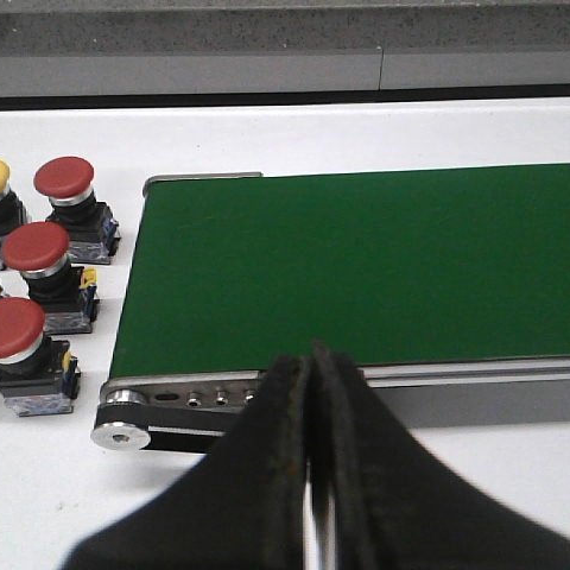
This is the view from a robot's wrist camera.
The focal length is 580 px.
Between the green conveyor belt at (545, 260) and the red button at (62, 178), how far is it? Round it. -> 0.31 metres
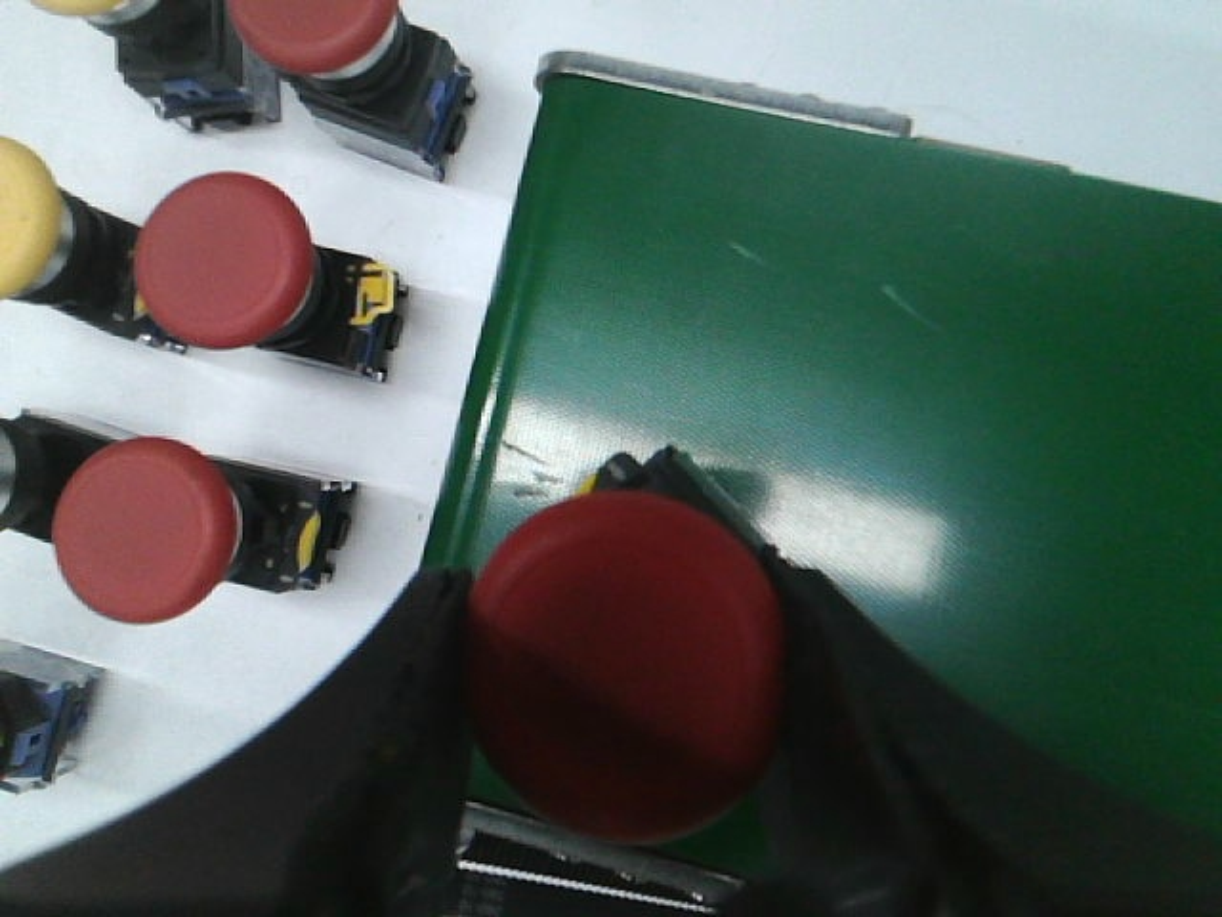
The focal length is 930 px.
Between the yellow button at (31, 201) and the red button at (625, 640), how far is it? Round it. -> 0.18 metres
